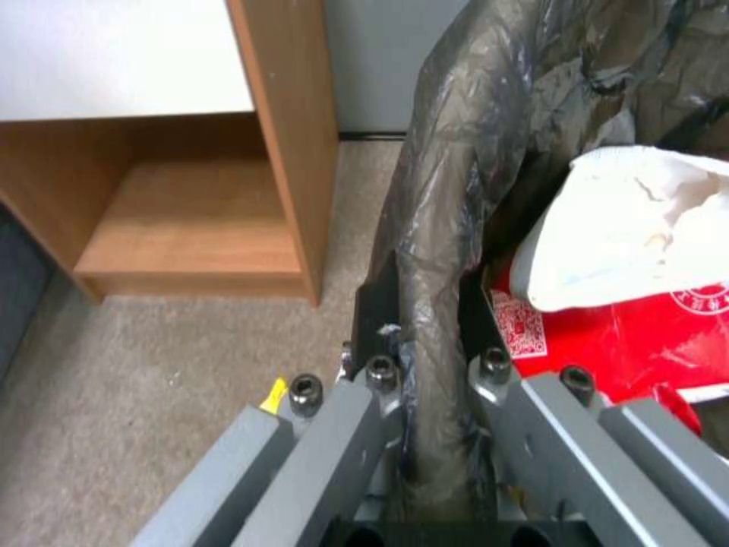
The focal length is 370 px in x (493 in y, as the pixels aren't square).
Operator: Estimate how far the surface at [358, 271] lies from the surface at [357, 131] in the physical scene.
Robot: It's about 26.0cm.
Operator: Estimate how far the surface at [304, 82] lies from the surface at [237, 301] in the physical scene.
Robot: It's about 27.2cm.
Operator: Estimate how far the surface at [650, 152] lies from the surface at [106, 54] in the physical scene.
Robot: It's about 42.0cm.
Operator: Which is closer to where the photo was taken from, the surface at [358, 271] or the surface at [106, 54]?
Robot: The nearer one is the surface at [106, 54].
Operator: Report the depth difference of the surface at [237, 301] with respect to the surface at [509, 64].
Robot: Around 48.2cm deeper.
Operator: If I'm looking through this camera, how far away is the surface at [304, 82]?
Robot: Somewhere near 49.4cm.
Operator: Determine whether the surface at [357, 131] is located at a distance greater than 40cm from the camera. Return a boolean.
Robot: true
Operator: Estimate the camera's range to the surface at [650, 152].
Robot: Somewhere near 16.9cm.
